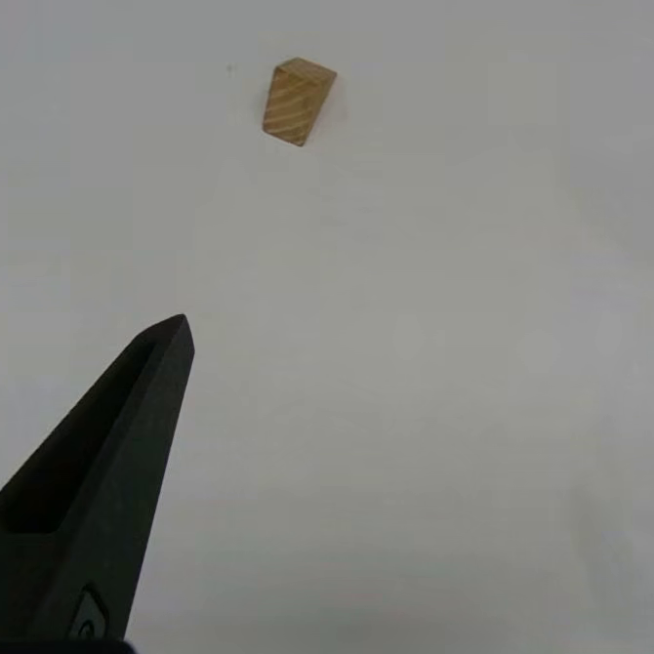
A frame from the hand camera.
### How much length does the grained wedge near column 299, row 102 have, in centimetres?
Maybe 4.3 centimetres.

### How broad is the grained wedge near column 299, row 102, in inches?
Roughly 1.1 inches.

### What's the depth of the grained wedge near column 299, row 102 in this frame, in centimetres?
Looks like 32.5 centimetres.

